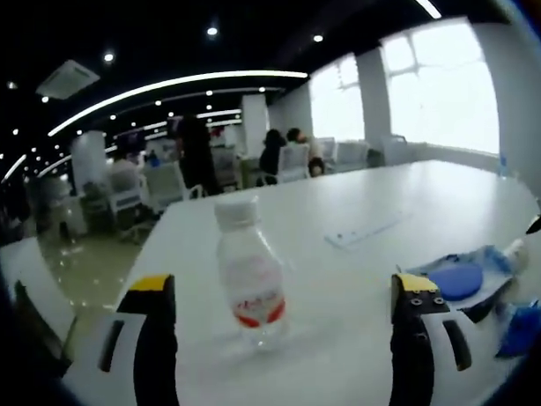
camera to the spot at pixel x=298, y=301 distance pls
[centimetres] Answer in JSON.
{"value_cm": 23.1}

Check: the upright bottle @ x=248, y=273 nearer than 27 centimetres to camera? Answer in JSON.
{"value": true}

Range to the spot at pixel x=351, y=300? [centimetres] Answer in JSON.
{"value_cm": 21.3}

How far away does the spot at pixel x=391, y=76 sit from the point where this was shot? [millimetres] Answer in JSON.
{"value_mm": 1836}

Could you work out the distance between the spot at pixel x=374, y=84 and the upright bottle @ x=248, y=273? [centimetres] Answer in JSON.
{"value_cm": 329.7}

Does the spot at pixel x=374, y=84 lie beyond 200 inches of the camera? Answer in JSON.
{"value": false}

